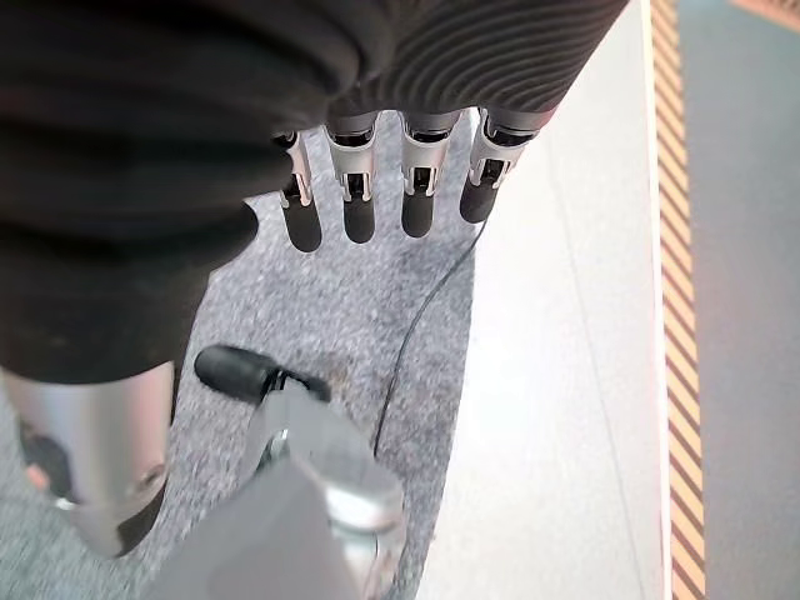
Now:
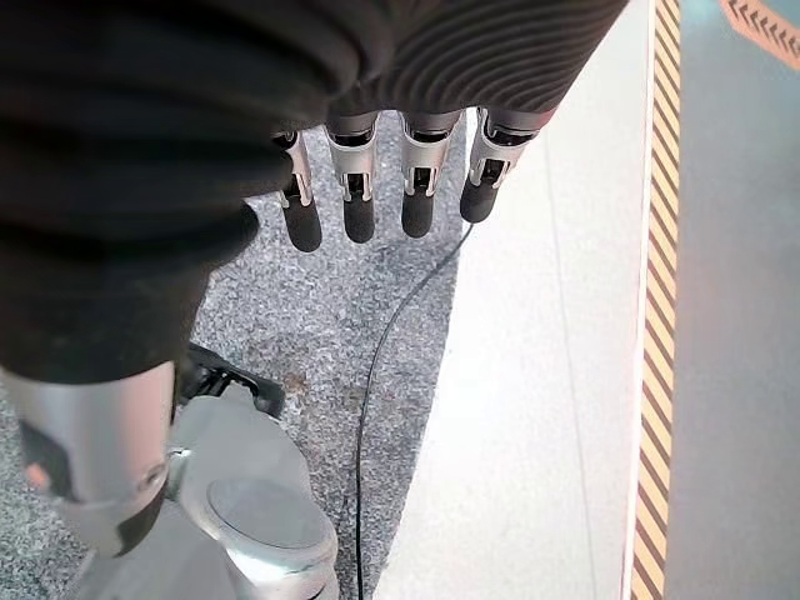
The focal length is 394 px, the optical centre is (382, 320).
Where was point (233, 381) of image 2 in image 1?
[289, 378]
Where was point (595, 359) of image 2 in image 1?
[616, 337]
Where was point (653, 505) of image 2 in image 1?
[686, 473]
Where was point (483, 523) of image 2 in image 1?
[520, 496]
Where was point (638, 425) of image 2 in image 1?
[664, 397]
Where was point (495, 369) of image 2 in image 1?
[519, 353]
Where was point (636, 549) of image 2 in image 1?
[673, 516]
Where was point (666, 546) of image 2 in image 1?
[704, 512]
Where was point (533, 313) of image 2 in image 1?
[550, 299]
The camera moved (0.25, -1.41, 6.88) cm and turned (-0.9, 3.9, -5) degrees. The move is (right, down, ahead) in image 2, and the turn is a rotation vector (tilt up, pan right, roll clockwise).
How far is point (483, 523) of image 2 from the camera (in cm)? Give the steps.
In image 1: (520, 496)
Lens distortion: small
Corrected for the turn = (520, 496) rotated by (0.9, -3.9, 5) degrees = (475, 495)
Disparity in y = 495 − 523 = -28 px
Pixels from centre = 495 − 320 = 175 px
Depth = (focal length × move down − pixels from centre × move ahead) ÷ disparity = (394 × (-1.41) − 175 × 6.88) ÷ (-28) = (-555.54 − 1204) ÷ (-28) = -1759.54 ÷ (-28) = 62.8 cm
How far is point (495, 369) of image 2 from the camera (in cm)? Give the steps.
In image 1: (519, 353)
Lens distortion: small
Corrected for the turn = (519, 353) rotated by (0.9, -3.9, 5) degrees = (486, 357)
Disparity in y = 357 − 369 = -12 px
Pixels from centre = 357 − 320 = 37 px
Depth = (focal length × move down − pixels from centre × move ahead) ÷ disparity = (394 × (-1.41) − 37 × 6.88) ÷ (-12) = (-555.54 − 254.56) ÷ (-12) = -810.1 ÷ (-12) = 67.5 cm
